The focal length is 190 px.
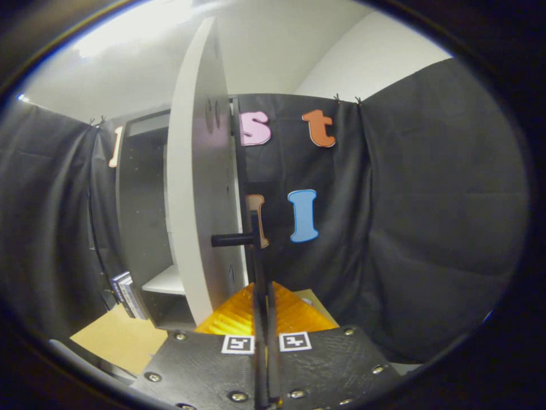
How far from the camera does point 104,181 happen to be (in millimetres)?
786

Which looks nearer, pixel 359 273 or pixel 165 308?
pixel 165 308

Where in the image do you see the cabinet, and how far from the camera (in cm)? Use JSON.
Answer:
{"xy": [143, 210], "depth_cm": 54.3}

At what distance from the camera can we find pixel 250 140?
0.932m

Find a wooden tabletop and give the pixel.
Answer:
(120, 339)

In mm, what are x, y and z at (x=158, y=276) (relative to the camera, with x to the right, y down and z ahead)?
(-419, 299, 544)

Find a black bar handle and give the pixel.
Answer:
[253, 250]

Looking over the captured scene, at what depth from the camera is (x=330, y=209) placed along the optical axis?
3.424ft

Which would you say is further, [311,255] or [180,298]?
[311,255]

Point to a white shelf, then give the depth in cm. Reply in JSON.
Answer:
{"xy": [168, 282], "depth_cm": 50.8}

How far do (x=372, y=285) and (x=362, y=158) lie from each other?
95.8cm

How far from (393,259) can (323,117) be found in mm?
1063

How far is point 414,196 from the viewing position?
766 millimetres

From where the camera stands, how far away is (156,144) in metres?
0.620

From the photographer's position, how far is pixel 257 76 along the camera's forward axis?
175.7 cm

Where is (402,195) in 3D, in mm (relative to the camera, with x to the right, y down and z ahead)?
(715, -71, 844)

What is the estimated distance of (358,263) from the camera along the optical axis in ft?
3.579

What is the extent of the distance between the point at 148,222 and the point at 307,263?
0.863 metres

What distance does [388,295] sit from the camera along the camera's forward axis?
86.2 centimetres

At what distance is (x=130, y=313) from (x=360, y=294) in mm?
1440
